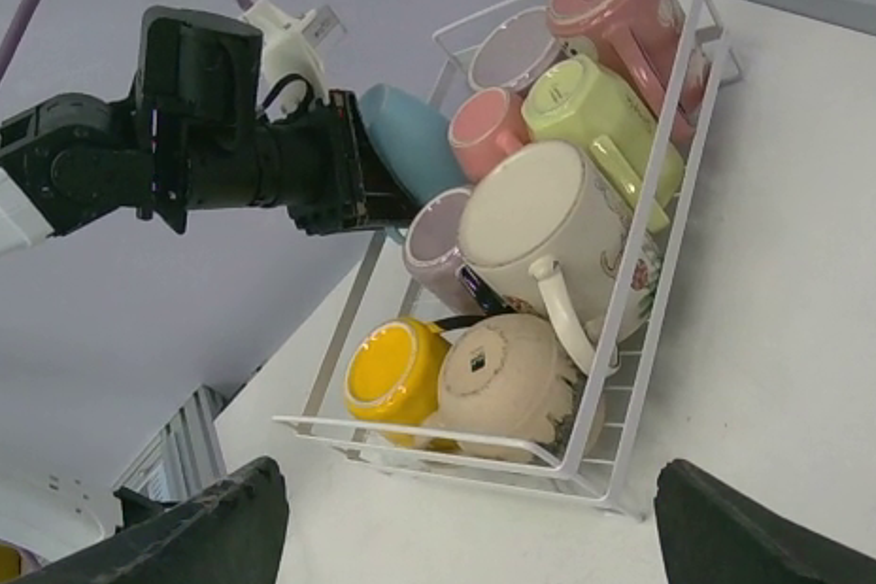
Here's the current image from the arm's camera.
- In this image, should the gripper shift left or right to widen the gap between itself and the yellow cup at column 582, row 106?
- left
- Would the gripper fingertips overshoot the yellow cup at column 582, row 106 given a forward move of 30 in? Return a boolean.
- true
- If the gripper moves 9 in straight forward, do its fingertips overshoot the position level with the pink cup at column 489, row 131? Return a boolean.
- false
